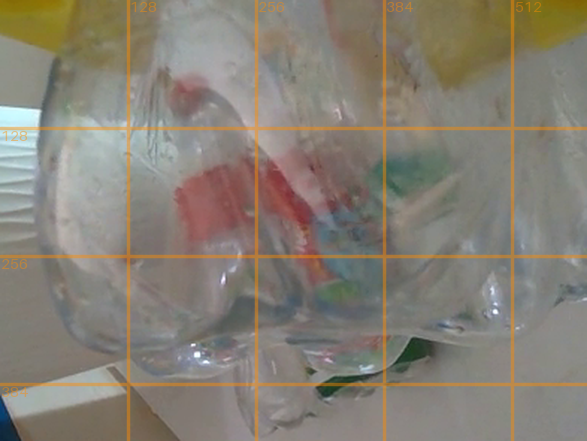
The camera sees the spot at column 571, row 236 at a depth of 18.9 cm.
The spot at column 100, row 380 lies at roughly 72.0 cm from the camera.
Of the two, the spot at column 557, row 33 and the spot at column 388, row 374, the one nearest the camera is the spot at column 557, row 33.
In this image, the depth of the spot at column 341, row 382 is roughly 26.4 cm.
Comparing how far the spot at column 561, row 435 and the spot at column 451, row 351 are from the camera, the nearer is the spot at column 561, row 435.
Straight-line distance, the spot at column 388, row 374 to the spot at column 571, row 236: 11.1 cm.
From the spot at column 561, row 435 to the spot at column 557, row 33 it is 21.3 cm.
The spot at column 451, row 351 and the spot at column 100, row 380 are 55.7 cm apart.
